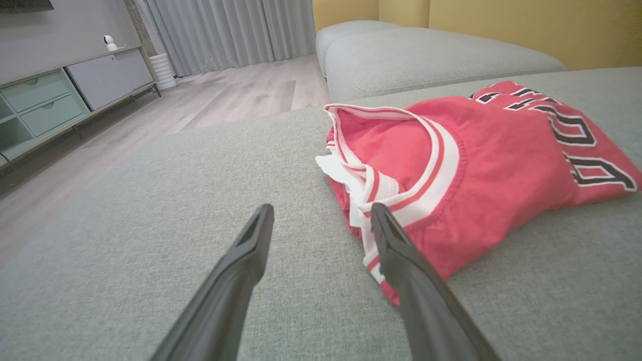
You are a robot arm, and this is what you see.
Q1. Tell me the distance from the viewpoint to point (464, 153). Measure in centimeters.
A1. 16.3 cm

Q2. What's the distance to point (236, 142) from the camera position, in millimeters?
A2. 329 mm

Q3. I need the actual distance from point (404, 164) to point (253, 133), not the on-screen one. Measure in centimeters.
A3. 24.5 cm

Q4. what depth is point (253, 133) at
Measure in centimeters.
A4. 34.9 cm

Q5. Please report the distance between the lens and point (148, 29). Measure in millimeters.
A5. 2755 mm

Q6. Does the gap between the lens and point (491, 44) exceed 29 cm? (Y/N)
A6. Y

